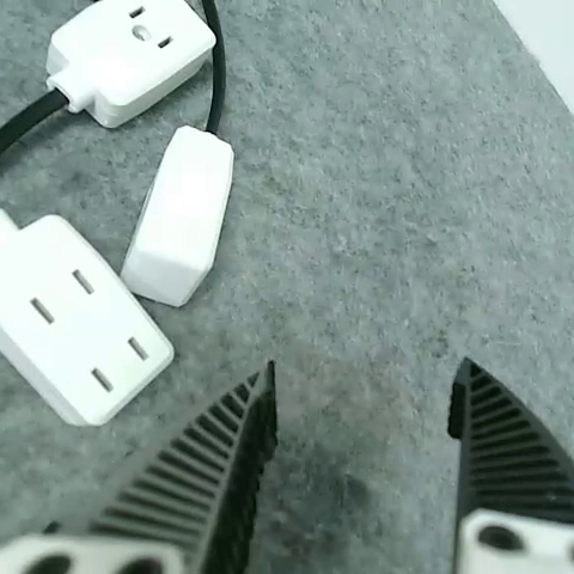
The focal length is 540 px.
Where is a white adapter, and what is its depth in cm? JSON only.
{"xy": [179, 214], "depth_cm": 15.1}
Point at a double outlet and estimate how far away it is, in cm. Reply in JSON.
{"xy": [62, 318], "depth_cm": 13.2}
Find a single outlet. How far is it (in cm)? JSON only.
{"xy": [128, 54], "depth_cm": 17.0}
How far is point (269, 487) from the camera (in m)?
0.175
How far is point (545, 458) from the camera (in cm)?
9.1
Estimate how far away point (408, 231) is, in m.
0.254
